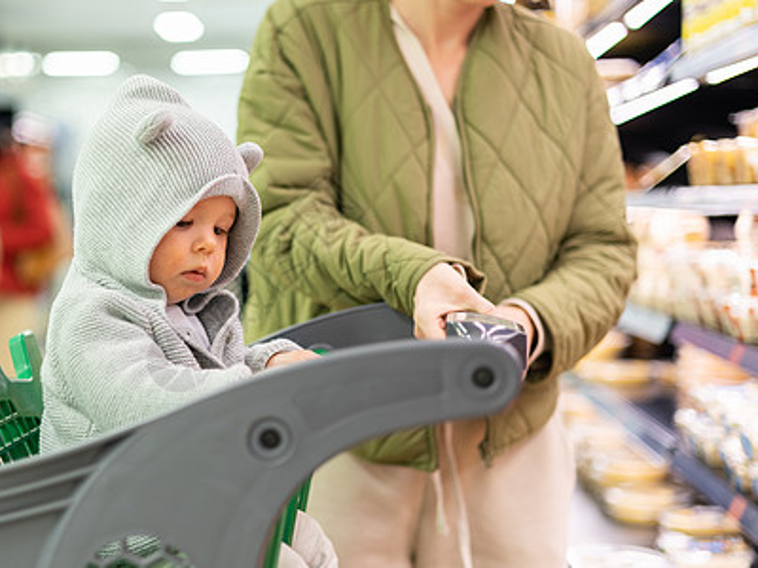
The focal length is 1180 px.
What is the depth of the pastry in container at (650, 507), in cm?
376.8
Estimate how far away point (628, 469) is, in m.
4.053
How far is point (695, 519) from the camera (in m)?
3.434
